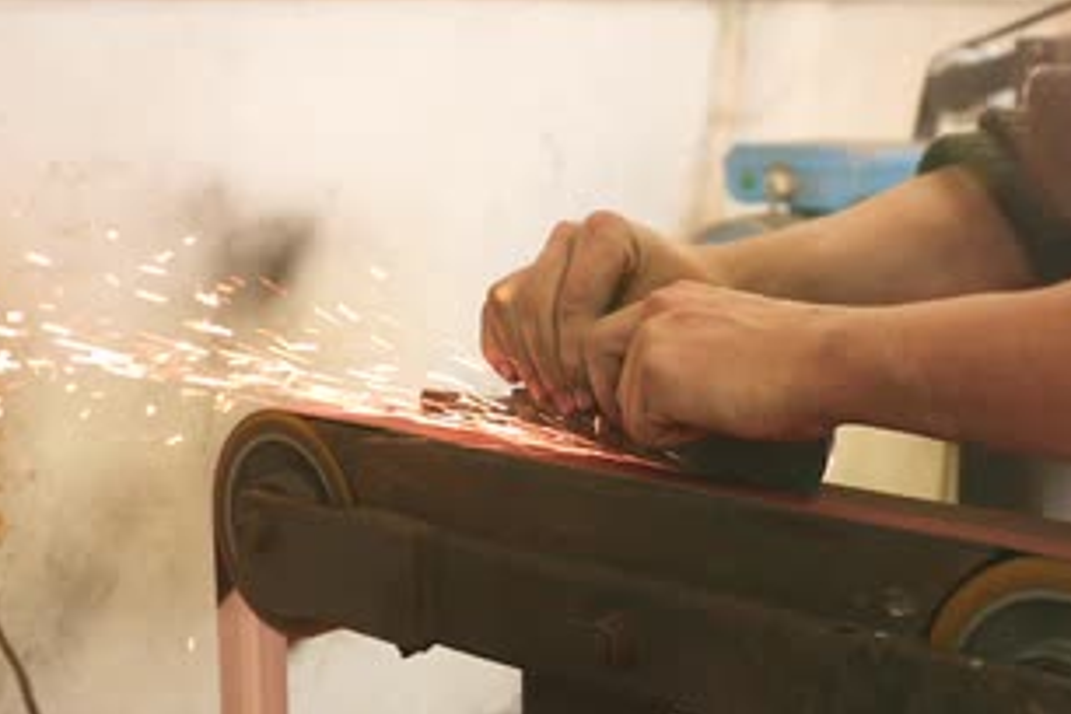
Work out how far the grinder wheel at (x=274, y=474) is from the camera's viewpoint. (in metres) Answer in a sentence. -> The distance between the lens and the grinder wheel at (x=274, y=474) is 1.163 metres.
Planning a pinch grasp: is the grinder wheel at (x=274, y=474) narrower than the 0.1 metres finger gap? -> yes
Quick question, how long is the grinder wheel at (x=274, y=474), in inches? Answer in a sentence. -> The longest visible dimension of the grinder wheel at (x=274, y=474) is 3.0 inches.
